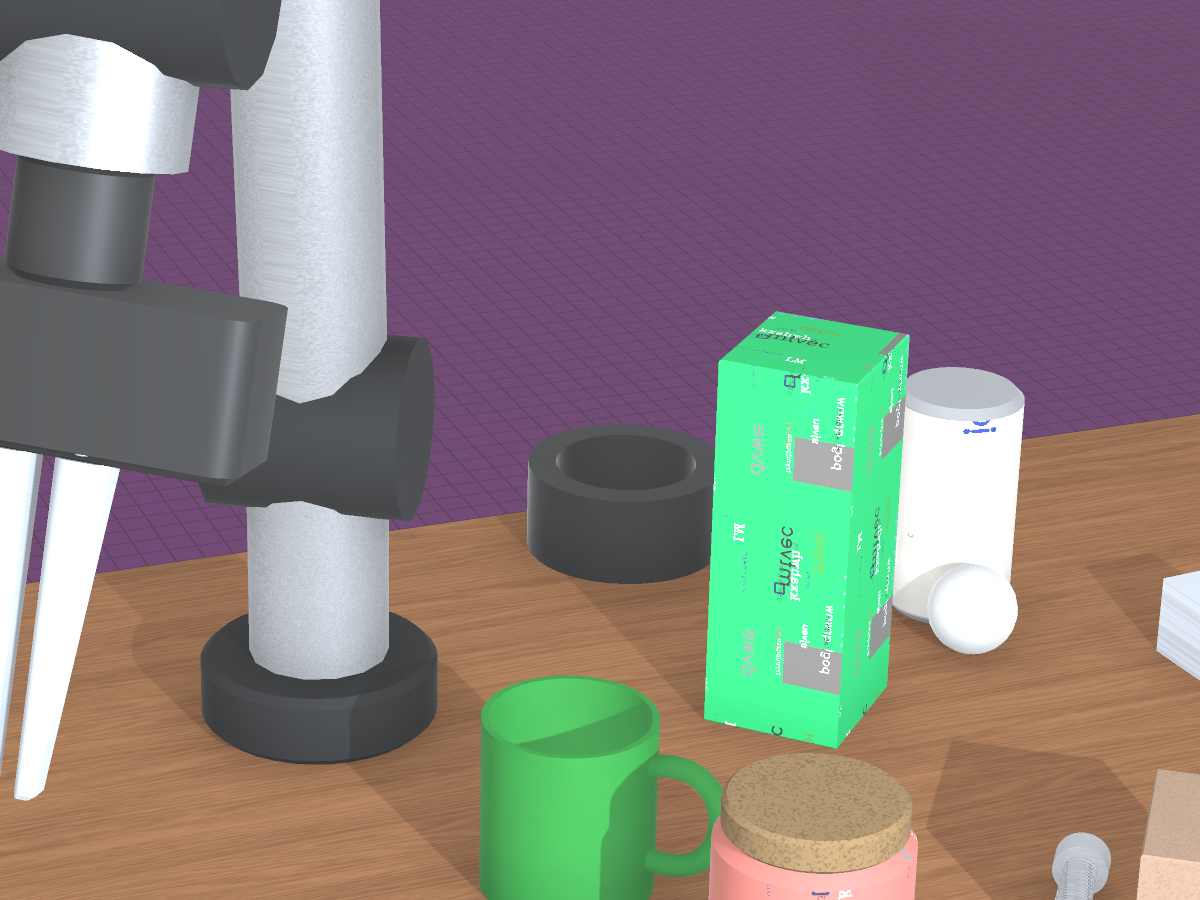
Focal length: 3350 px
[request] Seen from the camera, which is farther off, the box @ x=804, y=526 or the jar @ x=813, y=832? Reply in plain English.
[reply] Comparing the jar @ x=813, y=832 and the box @ x=804, y=526, the more distant object is the box.
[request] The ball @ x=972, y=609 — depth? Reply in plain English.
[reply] Seen from the camera, the ball @ x=972, y=609 lies at a depth of 1.7m.
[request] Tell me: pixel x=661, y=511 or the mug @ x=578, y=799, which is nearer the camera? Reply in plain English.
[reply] In the comparison between pixel x=661, y=511 and the mug @ x=578, y=799, the closer to the camera is the mug @ x=578, y=799.
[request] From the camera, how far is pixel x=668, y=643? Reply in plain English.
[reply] Measured from the camera, pixel x=668, y=643 is 1.7m away.
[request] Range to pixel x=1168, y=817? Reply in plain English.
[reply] The photo places pixel x=1168, y=817 at a depth of 1.4m.
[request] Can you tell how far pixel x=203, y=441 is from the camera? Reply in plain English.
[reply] Seen from the camera, pixel x=203, y=441 lies at a depth of 1.1m.
